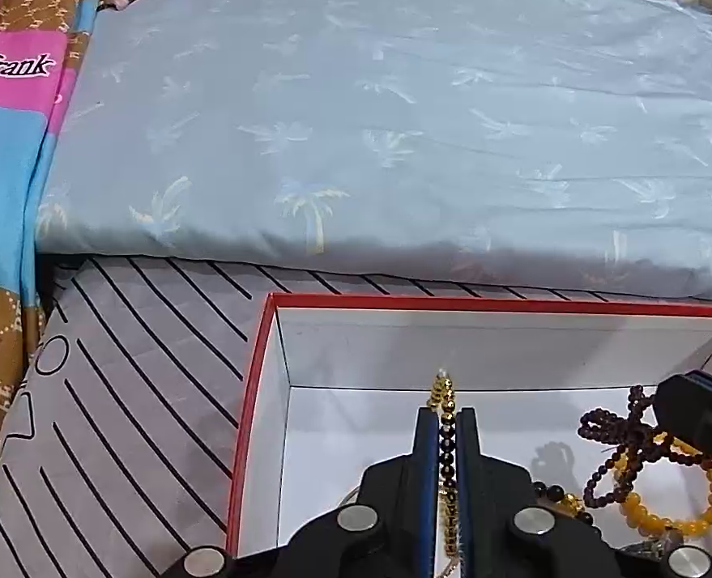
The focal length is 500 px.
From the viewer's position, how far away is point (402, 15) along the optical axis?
53.0cm

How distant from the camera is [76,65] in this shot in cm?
40.1

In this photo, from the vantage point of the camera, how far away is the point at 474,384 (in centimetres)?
23.2

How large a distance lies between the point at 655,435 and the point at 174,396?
0.210 meters

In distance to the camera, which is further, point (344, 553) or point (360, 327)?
point (360, 327)

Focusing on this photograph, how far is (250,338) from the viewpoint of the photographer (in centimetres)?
25.6

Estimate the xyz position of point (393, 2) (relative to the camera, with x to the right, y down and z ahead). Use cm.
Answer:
(3.5, -37.5, 57.5)

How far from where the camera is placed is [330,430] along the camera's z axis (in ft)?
0.732

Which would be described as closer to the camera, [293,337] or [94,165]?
[293,337]

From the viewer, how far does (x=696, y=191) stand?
0.310m

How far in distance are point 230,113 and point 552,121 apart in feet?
0.832

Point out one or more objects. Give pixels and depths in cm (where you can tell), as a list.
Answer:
- yellow bead bracelet (680, 524)
- red-rimmed box (501, 311): 19.7 cm
- gold bead chain (441, 392)
- dark maroon bead strand (607, 424)

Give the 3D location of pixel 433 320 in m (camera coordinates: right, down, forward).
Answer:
(0.032, 0.013, 0.201)

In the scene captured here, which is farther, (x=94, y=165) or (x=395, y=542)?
(x=94, y=165)

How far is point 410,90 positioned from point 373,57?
0.249ft

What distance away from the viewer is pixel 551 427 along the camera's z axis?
0.222m

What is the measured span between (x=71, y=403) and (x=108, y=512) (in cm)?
6.4

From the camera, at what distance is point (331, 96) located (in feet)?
1.201
